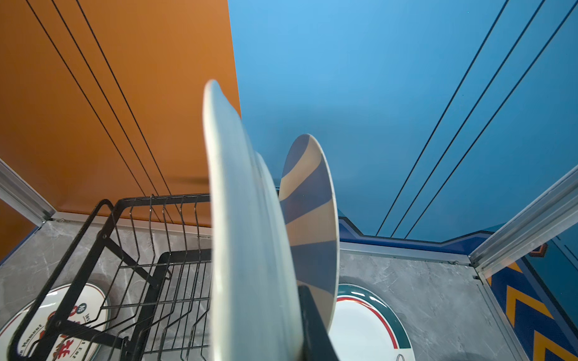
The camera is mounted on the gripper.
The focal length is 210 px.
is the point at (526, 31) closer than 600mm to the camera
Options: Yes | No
Yes
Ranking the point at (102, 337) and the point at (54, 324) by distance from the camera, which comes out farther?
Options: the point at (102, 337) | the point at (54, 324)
the point at (102, 337)
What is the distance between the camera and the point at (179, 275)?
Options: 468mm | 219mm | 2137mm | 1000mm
468mm
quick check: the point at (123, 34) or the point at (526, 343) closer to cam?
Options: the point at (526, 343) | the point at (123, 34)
the point at (123, 34)
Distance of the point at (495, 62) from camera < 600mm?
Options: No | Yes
Yes
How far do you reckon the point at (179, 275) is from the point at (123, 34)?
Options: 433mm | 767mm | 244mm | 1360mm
433mm
